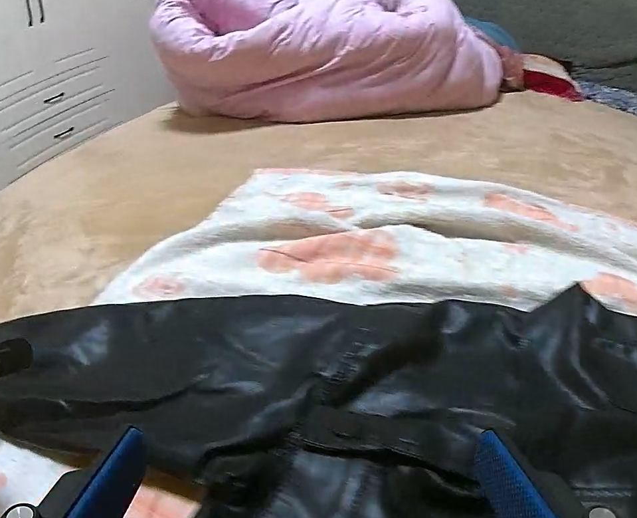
**Question:** Need to know if the rolled pink quilt at (328, 54) is further from the camera than the grey headboard at (547, 7).
**Answer:** no

**Question:** Of the tan bed at (115, 180) and the surface at (390, 213), which is a longer way from the camera?
**Answer:** the tan bed at (115, 180)

**Question:** Compare the depth of the surface at (349, 188) and the surface at (608, 288); which is closer to the camera?
**Answer:** the surface at (608, 288)

**Question:** Estimate depth: the surface at (190, 280). In centimetres, please. Round it.
**Answer:** ~40 cm

**Question:** Estimate how far the grey headboard at (547, 7) lies from the surface at (349, 188) in the physical scene. In centimetres, please. Round it.
**Answer:** ~163 cm

